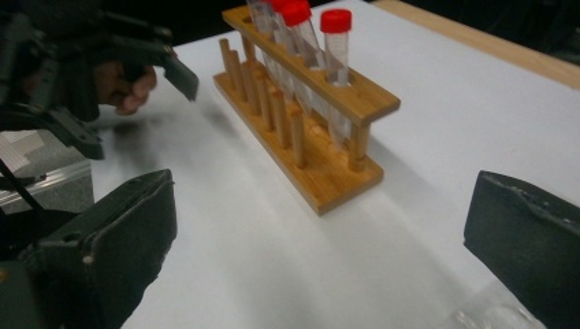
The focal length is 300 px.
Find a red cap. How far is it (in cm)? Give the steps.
Position in the image: (335, 17)
Edge pixels: (322, 20), (350, 20)
Apparent size = 350 − 322 = 28 px
Actual size ≈ 1.8 cm
Depth = focal length × actual size / apparent size = 300 × 1.8 / 28 = 19.3 cm
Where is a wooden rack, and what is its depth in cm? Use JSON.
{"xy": [331, 172], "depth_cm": 25.4}
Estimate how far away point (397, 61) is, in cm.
40.4
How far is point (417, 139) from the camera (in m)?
0.297
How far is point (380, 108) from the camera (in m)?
0.195
